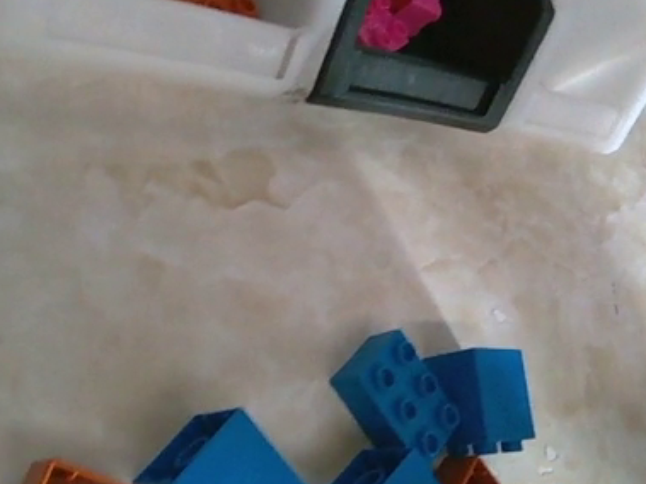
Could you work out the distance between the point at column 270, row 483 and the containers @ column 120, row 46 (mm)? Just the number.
149

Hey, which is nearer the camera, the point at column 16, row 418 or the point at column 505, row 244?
point at column 16, row 418

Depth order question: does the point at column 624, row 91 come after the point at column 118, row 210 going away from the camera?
yes

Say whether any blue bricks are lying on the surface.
Yes, there are blue bricks lying on the surface.

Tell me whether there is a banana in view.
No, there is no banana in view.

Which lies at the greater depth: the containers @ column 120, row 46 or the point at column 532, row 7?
point at column 532, row 7

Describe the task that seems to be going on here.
Toy building bricks seem to be getting sorted by colour into containers.

